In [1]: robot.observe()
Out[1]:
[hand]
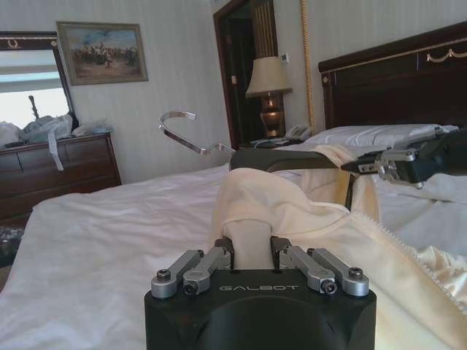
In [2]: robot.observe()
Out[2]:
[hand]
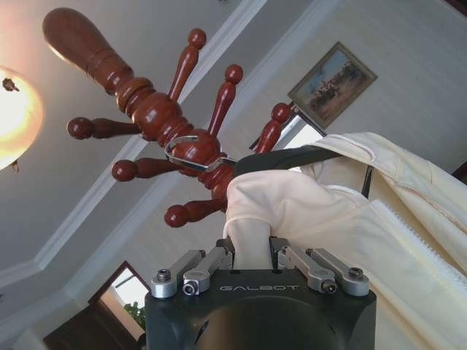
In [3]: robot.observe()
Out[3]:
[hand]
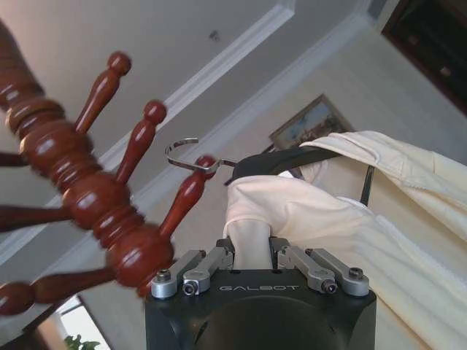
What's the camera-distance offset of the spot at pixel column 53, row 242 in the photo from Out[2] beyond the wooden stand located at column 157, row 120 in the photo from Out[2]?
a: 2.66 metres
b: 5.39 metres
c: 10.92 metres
a: 2.66 metres
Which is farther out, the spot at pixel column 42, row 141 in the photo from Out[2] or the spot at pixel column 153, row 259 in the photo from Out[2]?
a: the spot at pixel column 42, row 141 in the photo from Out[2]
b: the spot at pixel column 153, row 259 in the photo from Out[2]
b: the spot at pixel column 153, row 259 in the photo from Out[2]
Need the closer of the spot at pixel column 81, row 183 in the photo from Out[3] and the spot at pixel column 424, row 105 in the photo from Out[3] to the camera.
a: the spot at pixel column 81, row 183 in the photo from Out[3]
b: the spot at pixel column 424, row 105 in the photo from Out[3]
a: the spot at pixel column 81, row 183 in the photo from Out[3]
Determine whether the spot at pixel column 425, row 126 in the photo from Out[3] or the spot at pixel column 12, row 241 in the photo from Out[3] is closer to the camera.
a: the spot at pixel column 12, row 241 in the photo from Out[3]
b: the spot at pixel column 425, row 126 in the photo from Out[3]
a: the spot at pixel column 12, row 241 in the photo from Out[3]
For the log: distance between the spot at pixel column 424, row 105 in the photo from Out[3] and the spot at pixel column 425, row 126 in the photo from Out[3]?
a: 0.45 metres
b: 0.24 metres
b: 0.24 metres
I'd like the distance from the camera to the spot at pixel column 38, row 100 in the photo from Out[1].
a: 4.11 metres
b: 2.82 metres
b: 2.82 metres
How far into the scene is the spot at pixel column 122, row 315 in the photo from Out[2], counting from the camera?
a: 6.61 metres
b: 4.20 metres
b: 4.20 metres
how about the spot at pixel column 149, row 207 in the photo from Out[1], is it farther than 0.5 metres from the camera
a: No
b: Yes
b: Yes
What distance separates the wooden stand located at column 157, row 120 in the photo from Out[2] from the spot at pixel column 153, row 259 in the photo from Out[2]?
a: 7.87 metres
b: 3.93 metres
b: 3.93 metres
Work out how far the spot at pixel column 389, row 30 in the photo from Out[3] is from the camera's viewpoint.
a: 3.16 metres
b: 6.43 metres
a: 3.16 metres
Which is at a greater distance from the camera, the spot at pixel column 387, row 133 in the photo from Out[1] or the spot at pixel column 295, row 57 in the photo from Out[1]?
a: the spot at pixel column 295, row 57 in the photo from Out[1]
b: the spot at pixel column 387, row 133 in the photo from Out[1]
a: the spot at pixel column 295, row 57 in the photo from Out[1]
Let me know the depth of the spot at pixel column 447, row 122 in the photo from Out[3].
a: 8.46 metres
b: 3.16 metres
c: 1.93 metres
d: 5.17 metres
b: 3.16 metres
